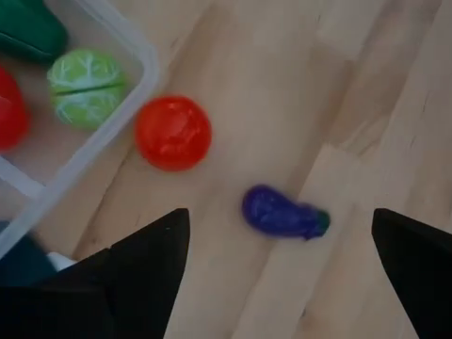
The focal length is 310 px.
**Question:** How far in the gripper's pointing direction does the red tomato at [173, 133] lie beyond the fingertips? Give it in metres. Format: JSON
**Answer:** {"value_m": 0.103}

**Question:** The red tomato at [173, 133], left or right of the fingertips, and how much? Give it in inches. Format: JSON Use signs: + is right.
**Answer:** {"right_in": -2.5}

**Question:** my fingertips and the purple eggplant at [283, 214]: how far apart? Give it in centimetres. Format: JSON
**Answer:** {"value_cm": 11.8}

